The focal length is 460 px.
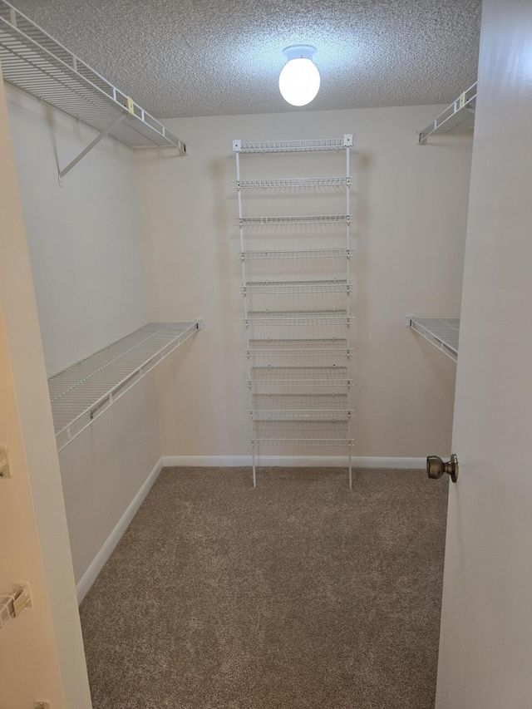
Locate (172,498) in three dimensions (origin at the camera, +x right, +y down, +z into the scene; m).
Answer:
(-0.59, 0.91, 2.91)

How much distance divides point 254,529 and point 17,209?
2.18 metres

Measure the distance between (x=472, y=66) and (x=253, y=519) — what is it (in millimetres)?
2512

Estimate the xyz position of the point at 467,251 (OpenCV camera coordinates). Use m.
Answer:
(0.44, -0.23, 1.00)

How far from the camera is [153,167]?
289cm

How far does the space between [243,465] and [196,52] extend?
250cm

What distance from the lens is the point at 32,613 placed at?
889 mm

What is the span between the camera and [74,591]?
1012 mm

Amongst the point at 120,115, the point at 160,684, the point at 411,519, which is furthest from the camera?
the point at 411,519

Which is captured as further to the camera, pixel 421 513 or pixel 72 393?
pixel 421 513

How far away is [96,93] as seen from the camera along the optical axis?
5.74 ft

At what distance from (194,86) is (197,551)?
2318mm

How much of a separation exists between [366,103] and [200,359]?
187cm

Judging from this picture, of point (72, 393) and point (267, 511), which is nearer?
point (72, 393)

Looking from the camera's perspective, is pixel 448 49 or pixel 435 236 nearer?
pixel 448 49

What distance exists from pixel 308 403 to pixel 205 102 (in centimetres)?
193

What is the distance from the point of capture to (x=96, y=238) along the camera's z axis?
236 centimetres

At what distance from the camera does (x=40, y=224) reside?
1.84 metres

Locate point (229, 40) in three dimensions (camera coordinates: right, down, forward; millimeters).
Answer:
(-131, -1140, 1662)

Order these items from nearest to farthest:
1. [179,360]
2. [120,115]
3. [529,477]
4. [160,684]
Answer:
[529,477], [160,684], [120,115], [179,360]

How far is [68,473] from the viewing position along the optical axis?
200 cm

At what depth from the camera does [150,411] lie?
10.2 feet

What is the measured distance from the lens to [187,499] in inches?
114
